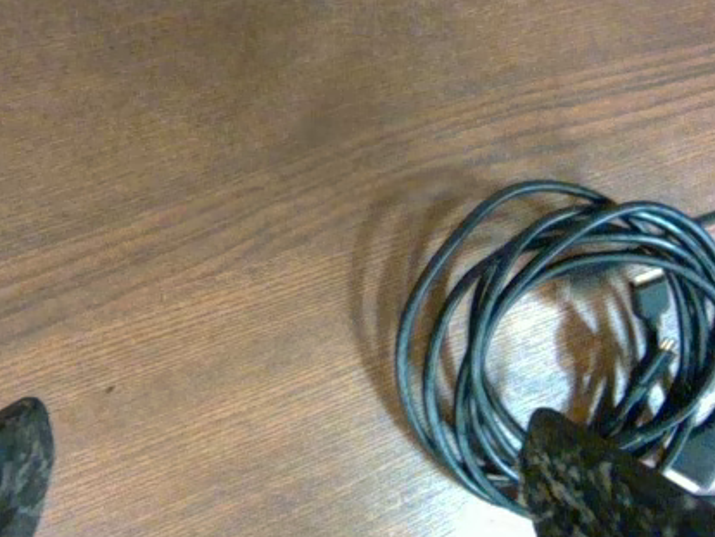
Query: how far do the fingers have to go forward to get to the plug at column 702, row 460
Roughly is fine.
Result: Approximately 0.14 metres
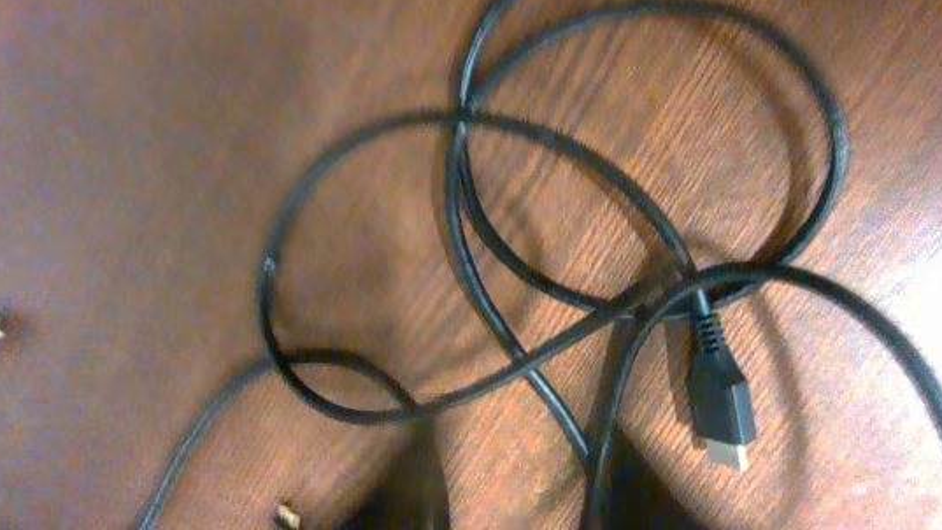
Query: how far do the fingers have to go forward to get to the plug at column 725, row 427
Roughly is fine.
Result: Approximately 0.08 metres
